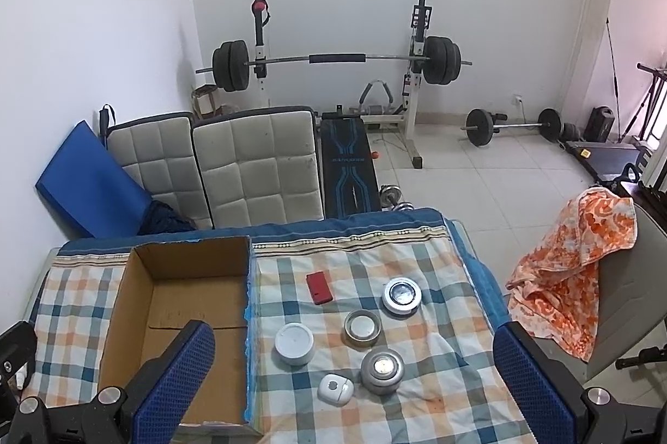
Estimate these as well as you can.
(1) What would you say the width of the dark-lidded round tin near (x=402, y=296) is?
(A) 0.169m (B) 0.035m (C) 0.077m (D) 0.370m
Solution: C
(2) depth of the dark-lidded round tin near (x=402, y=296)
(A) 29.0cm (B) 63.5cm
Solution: B
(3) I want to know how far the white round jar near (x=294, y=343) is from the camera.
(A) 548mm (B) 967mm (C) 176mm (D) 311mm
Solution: A
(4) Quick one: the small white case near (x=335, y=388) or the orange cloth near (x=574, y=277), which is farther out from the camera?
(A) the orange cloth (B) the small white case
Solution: A
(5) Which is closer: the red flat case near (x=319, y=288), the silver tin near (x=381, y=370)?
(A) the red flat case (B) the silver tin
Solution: B
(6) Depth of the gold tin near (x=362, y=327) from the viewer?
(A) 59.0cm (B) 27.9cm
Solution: A
